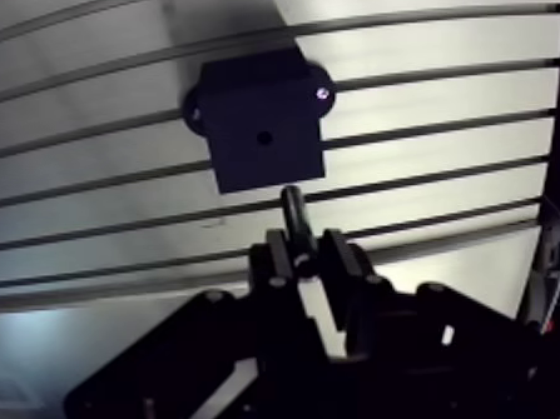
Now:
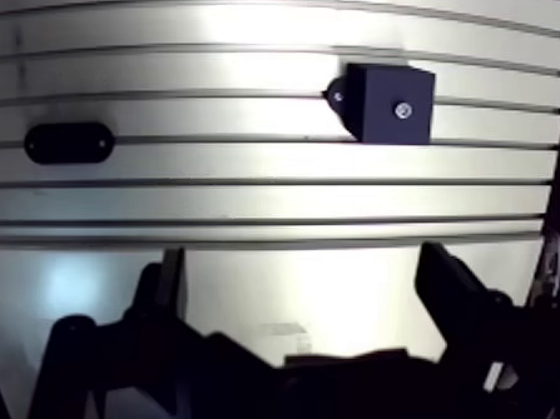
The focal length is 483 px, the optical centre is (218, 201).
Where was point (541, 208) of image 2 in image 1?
[536, 190]
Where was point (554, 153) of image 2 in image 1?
[550, 119]
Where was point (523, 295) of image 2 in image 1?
[517, 292]
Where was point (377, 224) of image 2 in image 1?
hidden
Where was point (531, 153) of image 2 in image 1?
[513, 126]
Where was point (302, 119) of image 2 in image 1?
[163, 148]
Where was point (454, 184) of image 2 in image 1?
[401, 184]
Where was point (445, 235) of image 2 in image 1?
[402, 245]
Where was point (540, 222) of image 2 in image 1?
[535, 207]
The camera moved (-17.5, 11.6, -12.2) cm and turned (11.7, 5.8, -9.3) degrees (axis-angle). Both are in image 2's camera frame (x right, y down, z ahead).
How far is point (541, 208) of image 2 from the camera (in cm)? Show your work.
In image 1: (536, 190)
Lens distortion: too large to triangulate
Estimated depth ≈ 55.7 cm
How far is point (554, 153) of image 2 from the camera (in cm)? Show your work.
In image 1: (550, 119)
Lens distortion: too large to triangulate
Estimated depth ≈ 52.8 cm
